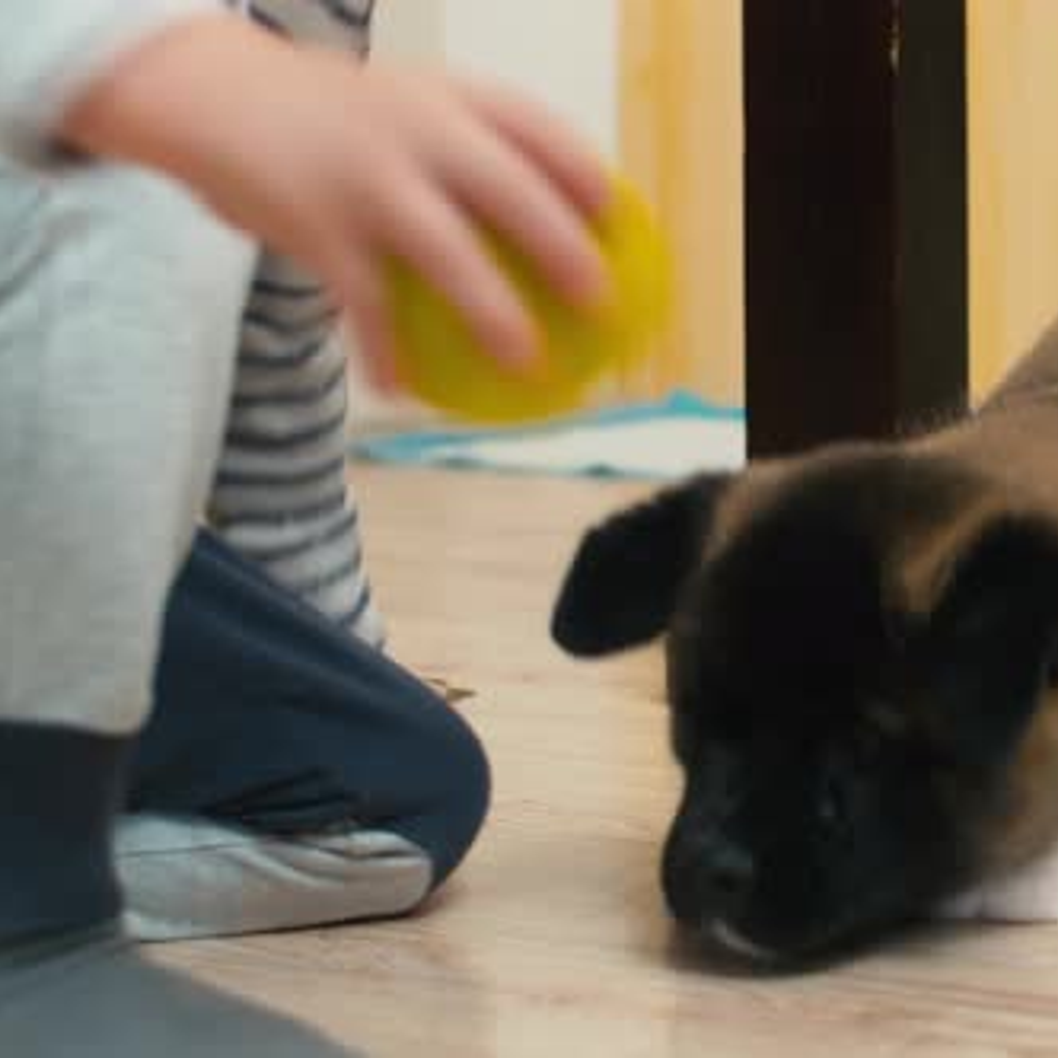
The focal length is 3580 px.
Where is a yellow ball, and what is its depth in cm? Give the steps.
Position in the image: (559, 326)
Endpoints: (403, 384), (667, 269)
Apparent span = √((667 − 403)² + (384 − 269)²) = 288 px
True span ≈ 6.6 cm
Distance = focal length × true span / apparent span = 3580 × 6.6 / 288 = 82.0 cm
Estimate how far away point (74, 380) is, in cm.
90.5
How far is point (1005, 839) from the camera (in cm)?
108.3
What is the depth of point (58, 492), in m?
0.898
